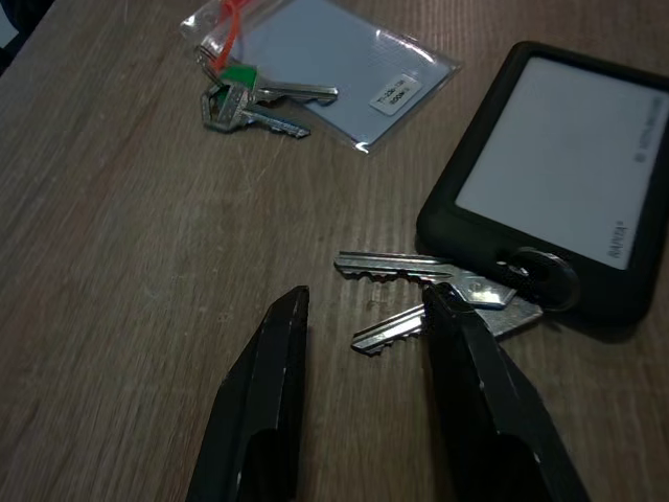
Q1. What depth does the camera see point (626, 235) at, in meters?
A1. About 0.128 meters

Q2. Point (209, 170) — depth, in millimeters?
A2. About 165 millimeters

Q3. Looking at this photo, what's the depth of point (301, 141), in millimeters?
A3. About 167 millimeters

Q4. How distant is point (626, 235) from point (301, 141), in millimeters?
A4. About 116 millimeters

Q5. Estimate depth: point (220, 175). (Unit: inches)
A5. About 6.4 inches

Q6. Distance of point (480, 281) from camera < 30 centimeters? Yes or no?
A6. Yes

